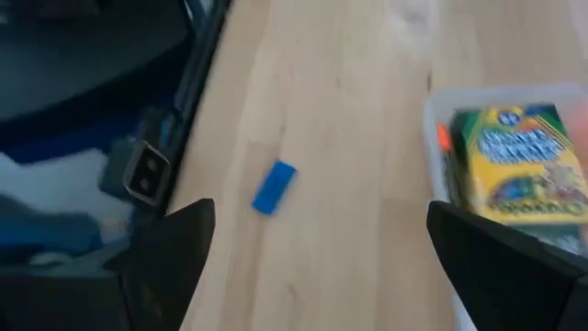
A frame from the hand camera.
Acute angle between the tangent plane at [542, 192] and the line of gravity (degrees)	85°
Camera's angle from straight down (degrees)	25°
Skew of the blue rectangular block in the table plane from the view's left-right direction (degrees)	64°
